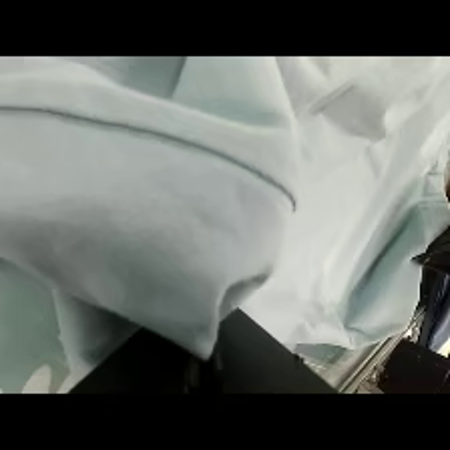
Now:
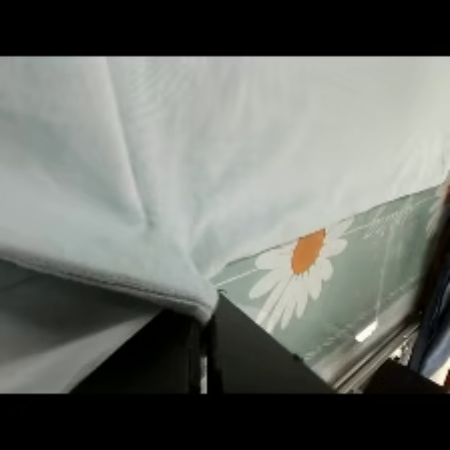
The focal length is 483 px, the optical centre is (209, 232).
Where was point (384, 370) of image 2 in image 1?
[400, 349]
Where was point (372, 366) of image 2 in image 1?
[390, 346]
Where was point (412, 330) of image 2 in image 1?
[420, 312]
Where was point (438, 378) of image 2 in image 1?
[444, 351]
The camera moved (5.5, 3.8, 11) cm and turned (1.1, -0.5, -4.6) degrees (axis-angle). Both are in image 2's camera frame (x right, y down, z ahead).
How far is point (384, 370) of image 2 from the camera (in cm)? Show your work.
Same point in image 1: (400, 349)
Lens distortion: small
Without the rotation = (400, 349) rotated by (-1.1, 0.5, 4.6) degrees = (395, 375)
Parallax in x = 395 - 384 = 11 px
Pixels from centre = 395 - 209 = 186 px
Depth = (focal length * move right - pixels from centre * move ahead) / parallax = (483 * 5.5 - 186 * 11) / 11 = (2656.5 - 2046) / 11 = 610.5 / 11 = 55.5 cm
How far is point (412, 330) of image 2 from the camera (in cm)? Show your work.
Same point in image 1: (420, 312)
Lens distortion: small
Without the rotation = (420, 312) rotated by (-1.1, 0.5, 4.6) degrees = (418, 339)
Parallax in y = 339 - 330 = 9 px, too small to triangulate
Depth ~ 65.5 cm
